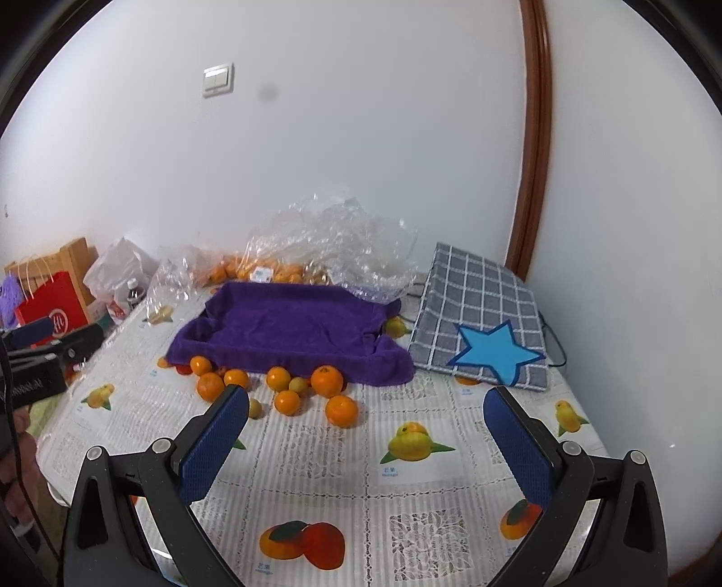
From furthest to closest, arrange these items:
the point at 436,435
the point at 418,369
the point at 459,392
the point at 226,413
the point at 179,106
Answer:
the point at 179,106, the point at 418,369, the point at 459,392, the point at 436,435, the point at 226,413

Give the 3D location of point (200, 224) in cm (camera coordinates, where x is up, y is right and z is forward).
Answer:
(23.2, -46.5, 65.2)

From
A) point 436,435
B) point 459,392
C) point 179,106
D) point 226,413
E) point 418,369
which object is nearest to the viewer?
point 226,413

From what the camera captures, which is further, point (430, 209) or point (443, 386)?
point (430, 209)

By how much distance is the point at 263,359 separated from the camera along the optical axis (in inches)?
14.86

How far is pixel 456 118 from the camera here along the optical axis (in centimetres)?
53.0

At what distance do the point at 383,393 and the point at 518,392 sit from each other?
210 mm

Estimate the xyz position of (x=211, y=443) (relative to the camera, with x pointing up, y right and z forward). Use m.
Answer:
(-0.045, -0.051, 0.074)

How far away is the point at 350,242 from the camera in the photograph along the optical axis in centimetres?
58.7

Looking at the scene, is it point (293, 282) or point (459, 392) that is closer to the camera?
point (459, 392)

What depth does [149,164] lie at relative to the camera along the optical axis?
1.771ft

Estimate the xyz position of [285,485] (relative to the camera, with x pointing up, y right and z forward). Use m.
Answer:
(-0.189, -0.086, 0.244)

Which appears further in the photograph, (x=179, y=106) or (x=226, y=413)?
(x=179, y=106)

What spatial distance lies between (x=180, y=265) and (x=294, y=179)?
342mm

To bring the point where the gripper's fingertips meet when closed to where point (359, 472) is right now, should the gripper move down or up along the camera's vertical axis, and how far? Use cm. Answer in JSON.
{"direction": "down", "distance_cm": 14.2}

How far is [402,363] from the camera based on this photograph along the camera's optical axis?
1.285ft

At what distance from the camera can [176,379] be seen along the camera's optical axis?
0.351 metres

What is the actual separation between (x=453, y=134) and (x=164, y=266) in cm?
75.7

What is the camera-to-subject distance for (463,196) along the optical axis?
2.082ft

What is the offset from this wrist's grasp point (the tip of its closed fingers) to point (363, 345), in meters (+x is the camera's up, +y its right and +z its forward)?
(-0.024, -0.007, 0.317)

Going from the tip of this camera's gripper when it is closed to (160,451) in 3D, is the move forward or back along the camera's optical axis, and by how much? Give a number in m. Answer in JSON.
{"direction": "back", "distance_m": 0.072}

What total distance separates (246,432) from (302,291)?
31.4 cm

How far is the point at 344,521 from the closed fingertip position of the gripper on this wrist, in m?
0.195

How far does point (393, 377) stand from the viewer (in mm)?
386

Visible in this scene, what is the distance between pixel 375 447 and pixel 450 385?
5.90 inches

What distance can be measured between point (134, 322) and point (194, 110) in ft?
1.807

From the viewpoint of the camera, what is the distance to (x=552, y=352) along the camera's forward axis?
0.530 m
